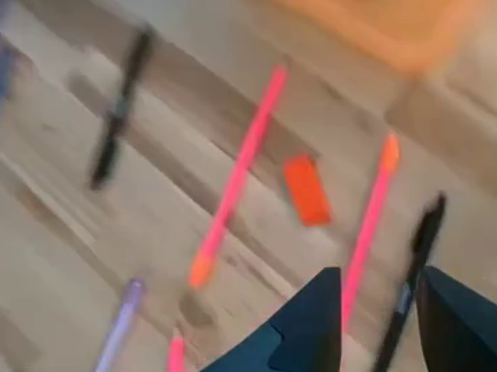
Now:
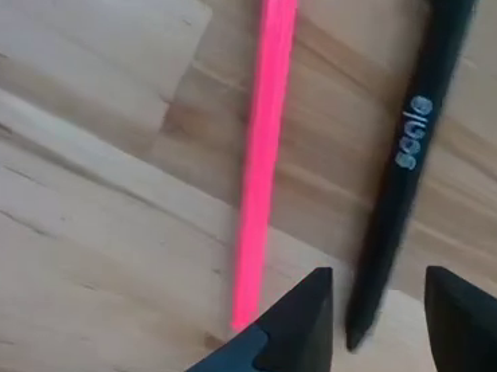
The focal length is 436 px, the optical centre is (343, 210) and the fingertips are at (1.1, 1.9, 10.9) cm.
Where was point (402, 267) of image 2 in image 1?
[399, 362]
